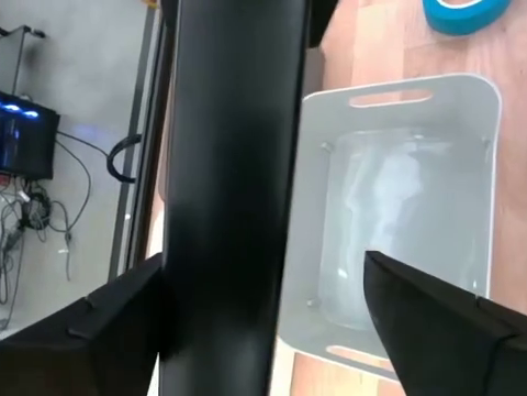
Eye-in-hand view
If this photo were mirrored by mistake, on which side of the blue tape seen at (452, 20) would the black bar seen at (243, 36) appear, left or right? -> right
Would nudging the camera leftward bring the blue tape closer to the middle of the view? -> no
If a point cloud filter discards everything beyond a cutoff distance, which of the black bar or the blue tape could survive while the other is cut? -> the black bar
